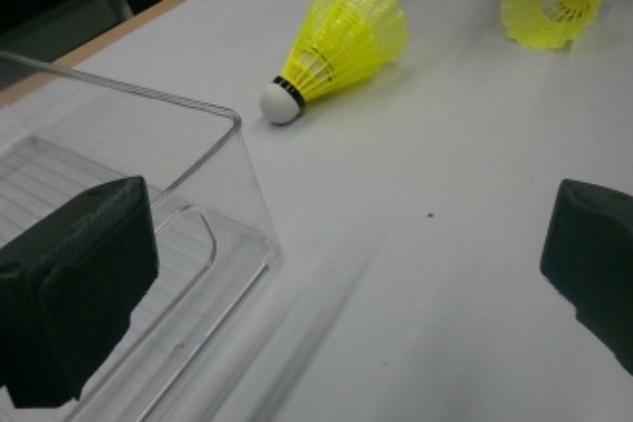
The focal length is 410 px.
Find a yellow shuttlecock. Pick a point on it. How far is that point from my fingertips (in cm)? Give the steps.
Where the fingertips would meet: pixel (358, 234), depth ≈ 11.2 cm
Yellow shuttlecock: pixel (352, 35), depth ≈ 26.7 cm
Ahead = object depth - fingertip depth = 26.7 - 11.2 = 15.5 cm
Right of the fingertips ≈ 1.1 cm
Down from the fingertips ≈ -12.0 cm
Total distance = sqrt(ahead^2 + right^2 + down^2) = sqrt(15.5^2 + 1.1^2 + (-12.0)^2) = 19.6 cm
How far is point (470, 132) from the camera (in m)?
0.24
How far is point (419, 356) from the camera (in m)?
0.15
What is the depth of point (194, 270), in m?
0.20
